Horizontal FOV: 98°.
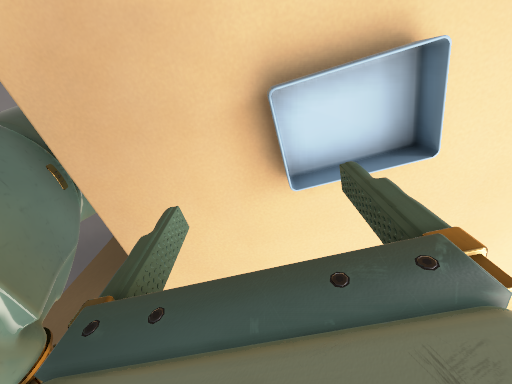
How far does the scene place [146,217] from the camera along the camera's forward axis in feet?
1.326

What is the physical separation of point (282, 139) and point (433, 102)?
192 mm

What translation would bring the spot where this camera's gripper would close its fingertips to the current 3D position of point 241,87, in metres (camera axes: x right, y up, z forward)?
(-0.022, 0.147, 0.151)

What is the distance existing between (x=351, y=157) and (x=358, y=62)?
0.138 meters

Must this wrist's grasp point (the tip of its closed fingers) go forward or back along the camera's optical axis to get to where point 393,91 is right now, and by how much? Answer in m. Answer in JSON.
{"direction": "forward", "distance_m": 0.146}

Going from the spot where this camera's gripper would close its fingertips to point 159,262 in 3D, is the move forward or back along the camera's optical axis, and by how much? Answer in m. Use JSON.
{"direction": "back", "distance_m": 0.036}

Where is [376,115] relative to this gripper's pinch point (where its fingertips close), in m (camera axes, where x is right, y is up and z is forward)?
(0.168, 0.112, 0.161)

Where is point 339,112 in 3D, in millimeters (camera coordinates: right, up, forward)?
(117, 112, 312)

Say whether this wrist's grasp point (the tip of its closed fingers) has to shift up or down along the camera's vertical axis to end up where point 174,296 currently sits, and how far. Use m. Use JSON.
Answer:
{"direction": "down", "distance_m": 0.027}

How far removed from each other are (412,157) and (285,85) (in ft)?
0.664

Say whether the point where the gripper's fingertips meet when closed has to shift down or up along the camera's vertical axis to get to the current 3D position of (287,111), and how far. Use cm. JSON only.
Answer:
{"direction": "up", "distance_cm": 11.7}

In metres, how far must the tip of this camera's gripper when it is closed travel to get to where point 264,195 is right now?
0.230

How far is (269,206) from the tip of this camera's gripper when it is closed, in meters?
0.242

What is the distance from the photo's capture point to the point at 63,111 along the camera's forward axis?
1.046 feet

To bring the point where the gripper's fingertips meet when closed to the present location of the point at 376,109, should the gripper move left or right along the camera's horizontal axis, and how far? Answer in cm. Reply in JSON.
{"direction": "right", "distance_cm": 16.6}

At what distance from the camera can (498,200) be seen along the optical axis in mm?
387

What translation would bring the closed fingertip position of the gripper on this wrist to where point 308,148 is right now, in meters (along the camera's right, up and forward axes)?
(0.077, 0.070, 0.183)

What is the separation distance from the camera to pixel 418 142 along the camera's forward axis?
1.063ft

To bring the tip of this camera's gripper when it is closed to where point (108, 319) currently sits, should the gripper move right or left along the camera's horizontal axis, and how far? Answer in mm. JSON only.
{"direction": "left", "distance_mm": 45}

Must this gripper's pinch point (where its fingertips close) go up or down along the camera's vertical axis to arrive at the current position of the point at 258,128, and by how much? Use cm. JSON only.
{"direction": "up", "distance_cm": 9.8}
